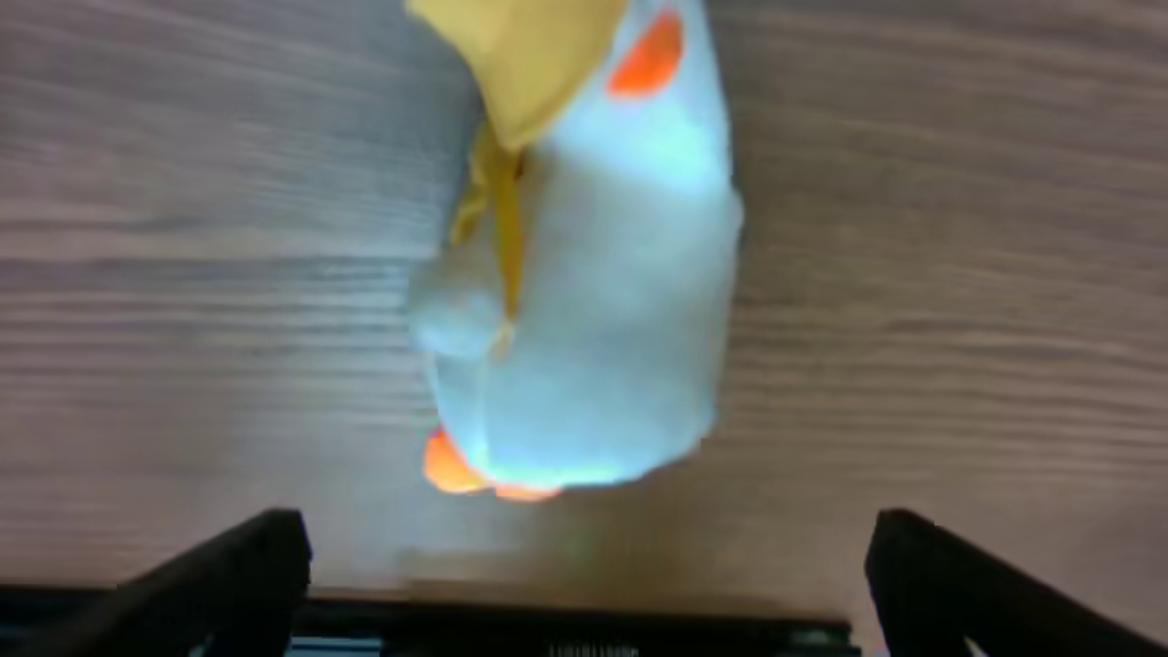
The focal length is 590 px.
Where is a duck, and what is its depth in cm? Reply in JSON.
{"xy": [573, 291], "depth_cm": 12.7}
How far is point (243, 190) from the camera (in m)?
0.161
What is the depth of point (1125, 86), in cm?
15.6
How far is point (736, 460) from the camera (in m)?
0.240
